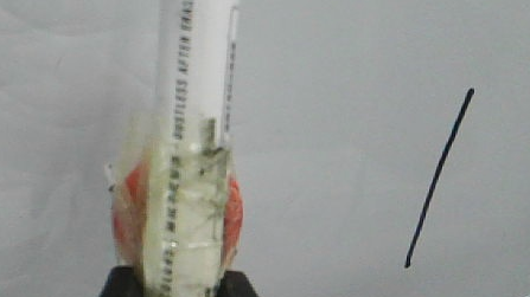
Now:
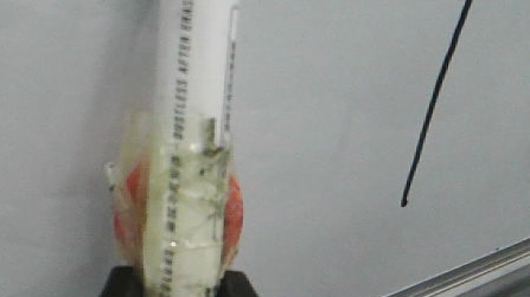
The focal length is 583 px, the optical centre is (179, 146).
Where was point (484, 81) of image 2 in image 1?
[481, 164]
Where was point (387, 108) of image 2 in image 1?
[392, 185]
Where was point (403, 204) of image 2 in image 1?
[407, 265]
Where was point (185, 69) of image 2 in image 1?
moved
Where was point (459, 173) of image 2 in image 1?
[457, 241]
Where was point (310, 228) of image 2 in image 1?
[320, 284]
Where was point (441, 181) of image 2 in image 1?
[440, 248]
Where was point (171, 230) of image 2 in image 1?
moved
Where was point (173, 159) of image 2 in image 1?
moved
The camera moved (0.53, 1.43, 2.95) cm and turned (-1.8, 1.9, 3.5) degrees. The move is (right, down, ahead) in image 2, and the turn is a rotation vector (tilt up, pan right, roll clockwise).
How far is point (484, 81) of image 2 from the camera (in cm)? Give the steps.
Same point in image 1: (481, 164)
Lens distortion: small
Corrected for the turn = (481, 164) rotated by (1.8, -1.9, -3.5) degrees = (457, 128)
Disparity in y = 128 - 81 = 47 px
Pixels from centre = 128 - 146 = -18 px
Depth = (focal length * move down - pixels from centre * move ahead) / disparity = (583 * 1.43 - (-18) * 2.95) / 47 = (833.69 - (-53.1)) / 47 = 886.79 / 47 = 18.9 cm
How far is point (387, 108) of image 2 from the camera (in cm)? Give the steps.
Same point in image 1: (392, 185)
Lens distortion: small
Corrected for the turn = (392, 185) rotated by (1.8, -1.9, -3.5) degrees = (371, 154)
Disparity in y = 154 - 108 = 46 px
Pixels from centre = 154 - 146 = 8 px
Depth = (focal length * move down - pixels from centre * move ahead) / disparity = (583 * 1.43 - 8 * 2.95) / 46 = (833.69 - 23.6) / 46 = 810.09 / 46 = 17.6 cm
